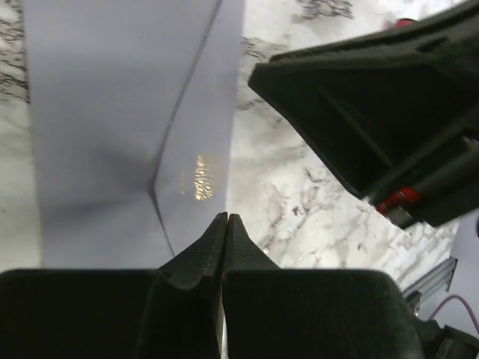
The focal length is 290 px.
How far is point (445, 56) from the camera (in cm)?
8.7
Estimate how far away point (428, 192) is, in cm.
11.3
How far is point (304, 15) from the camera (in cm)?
21.0
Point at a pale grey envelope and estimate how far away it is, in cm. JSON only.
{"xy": [114, 63], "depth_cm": 14.2}
